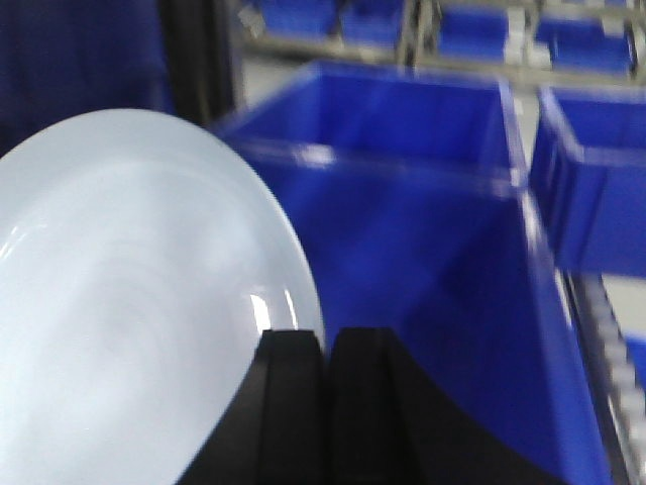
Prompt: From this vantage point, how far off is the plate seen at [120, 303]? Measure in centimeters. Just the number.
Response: 17.3

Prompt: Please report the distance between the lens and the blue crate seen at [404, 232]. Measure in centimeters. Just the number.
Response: 49.7

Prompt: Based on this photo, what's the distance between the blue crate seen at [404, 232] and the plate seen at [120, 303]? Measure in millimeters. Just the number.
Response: 358

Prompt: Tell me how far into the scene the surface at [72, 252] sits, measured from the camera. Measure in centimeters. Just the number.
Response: 17.7

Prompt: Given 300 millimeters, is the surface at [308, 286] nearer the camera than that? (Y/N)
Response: Y

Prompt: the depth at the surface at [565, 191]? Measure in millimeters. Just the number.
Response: 586

